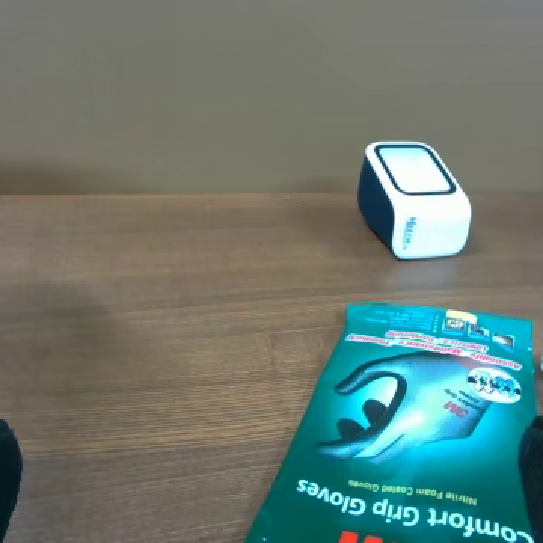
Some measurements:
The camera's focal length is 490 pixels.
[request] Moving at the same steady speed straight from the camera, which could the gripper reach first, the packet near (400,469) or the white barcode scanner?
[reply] the packet
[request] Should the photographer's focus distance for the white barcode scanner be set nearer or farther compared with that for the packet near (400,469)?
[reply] farther
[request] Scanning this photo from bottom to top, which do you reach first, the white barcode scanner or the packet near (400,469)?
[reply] the packet
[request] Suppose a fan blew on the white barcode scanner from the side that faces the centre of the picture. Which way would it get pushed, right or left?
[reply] right
